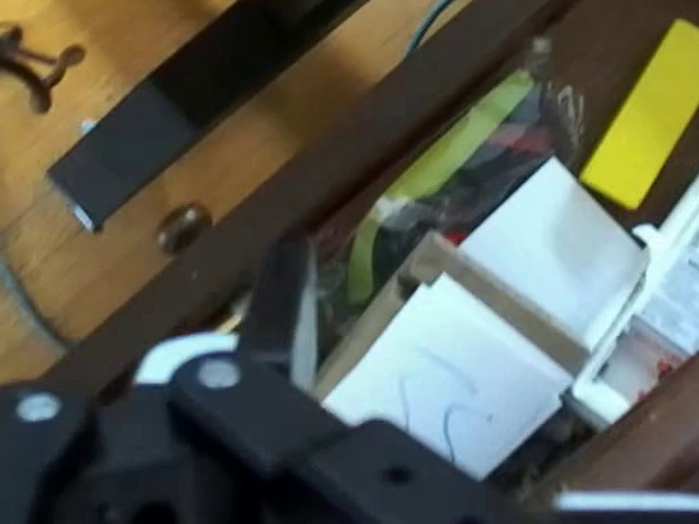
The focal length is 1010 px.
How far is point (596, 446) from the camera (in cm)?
32.1
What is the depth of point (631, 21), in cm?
45.4
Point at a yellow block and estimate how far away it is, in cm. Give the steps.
Location: (657, 113)
Edges: (626, 97), (685, 132)
Size in pixels = √((685 - 626)² + (132 - 97)²) = 69 px
True size ≈ 3.0 cm
Distance from the camera = focal length · true size / size in pixels = 1010 · 3.0 / 69 = 43.9 cm
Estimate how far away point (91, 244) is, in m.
1.035
